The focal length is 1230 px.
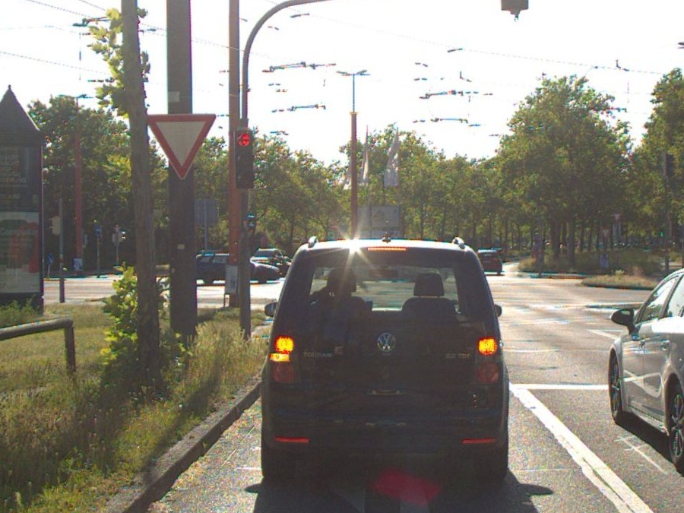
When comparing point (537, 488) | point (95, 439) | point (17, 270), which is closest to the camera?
point (537, 488)

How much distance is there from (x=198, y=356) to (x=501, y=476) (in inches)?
230

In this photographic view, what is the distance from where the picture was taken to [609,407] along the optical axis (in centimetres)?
1273

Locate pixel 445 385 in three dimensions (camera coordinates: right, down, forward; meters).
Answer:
(0.68, 0.81, 8.03)

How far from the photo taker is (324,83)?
107 ft

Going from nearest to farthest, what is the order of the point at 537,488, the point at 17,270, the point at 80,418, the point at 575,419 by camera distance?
the point at 537,488 < the point at 80,418 < the point at 575,419 < the point at 17,270

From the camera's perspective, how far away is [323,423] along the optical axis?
8.03 meters

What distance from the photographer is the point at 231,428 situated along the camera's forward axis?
1087cm

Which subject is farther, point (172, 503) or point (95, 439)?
point (95, 439)

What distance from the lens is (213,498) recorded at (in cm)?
786

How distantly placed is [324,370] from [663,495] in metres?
2.36

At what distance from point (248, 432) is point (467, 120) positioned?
86.4 feet

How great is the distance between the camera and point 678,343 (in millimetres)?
9070

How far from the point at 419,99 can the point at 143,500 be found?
80.5 ft

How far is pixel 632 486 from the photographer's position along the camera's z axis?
321 inches

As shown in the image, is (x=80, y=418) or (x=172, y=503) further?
(x=80, y=418)

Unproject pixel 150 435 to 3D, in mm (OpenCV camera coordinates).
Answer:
(-1454, 1295, 9410)

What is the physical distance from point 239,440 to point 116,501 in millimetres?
3185

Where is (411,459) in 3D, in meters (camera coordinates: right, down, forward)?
(0.51, 1.42, 9.03)

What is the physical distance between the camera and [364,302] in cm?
967

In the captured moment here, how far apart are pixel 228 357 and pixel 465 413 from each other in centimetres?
632

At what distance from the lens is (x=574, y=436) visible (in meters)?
10.6

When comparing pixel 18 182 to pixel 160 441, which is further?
pixel 18 182
